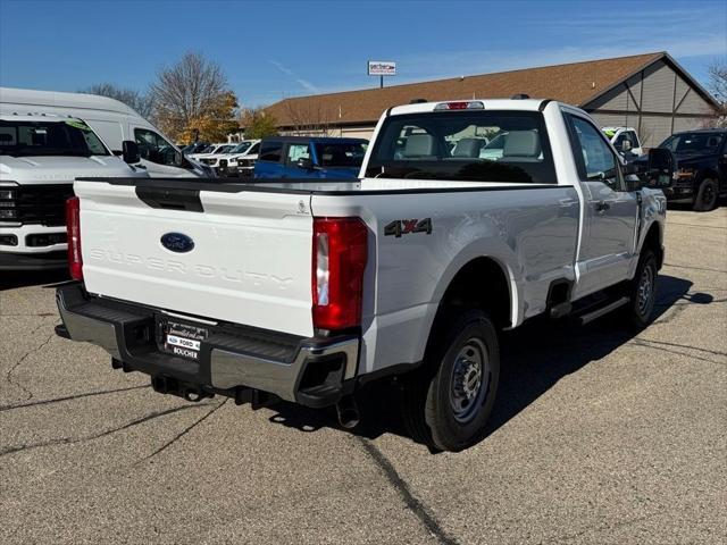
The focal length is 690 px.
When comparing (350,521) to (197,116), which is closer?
(350,521)

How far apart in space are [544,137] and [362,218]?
269 cm

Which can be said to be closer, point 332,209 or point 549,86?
point 332,209

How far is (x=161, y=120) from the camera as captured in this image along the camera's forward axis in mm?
58844

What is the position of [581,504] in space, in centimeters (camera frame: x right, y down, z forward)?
(108, 115, 343)

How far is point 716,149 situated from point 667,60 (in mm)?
29345

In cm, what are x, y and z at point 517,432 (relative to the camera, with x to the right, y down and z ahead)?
(96, 99, 430)

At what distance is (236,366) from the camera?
3.11 meters

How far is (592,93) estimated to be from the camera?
40031mm

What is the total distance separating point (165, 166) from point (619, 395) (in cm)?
922

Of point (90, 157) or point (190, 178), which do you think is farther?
point (90, 157)

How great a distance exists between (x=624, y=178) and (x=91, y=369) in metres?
4.68

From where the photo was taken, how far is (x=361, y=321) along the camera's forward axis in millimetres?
3076

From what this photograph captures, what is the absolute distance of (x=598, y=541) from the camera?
3125 mm

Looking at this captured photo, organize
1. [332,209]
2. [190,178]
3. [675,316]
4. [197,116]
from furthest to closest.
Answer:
1. [197,116]
2. [675,316]
3. [190,178]
4. [332,209]

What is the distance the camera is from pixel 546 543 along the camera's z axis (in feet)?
10.2

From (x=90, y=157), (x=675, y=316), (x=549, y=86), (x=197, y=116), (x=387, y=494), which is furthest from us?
(x=197, y=116)

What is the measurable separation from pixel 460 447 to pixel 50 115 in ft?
27.5

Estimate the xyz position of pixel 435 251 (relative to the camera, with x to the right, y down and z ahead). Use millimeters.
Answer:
(357, -104, 3424)

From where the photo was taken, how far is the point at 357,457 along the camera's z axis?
391 cm

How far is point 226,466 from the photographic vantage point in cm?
377

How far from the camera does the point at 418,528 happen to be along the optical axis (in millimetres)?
3207

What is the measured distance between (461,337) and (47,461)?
237 cm
